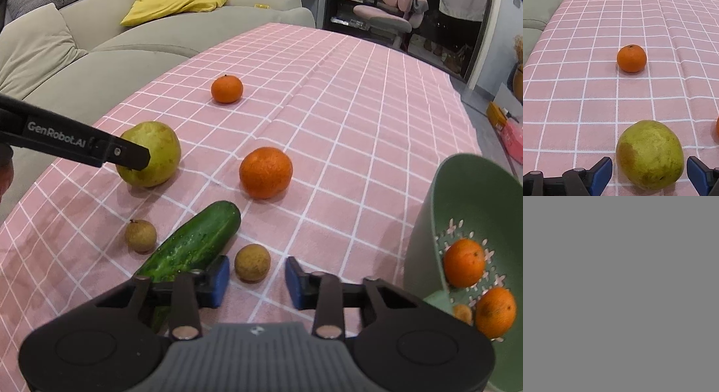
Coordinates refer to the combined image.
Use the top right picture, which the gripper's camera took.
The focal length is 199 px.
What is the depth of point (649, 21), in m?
0.397
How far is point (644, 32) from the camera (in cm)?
36.9
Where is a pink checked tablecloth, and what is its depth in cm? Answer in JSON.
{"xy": [675, 15], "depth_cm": 42.9}
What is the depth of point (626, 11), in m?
0.420
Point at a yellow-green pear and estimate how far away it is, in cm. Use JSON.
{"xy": [649, 153], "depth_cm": 15.9}
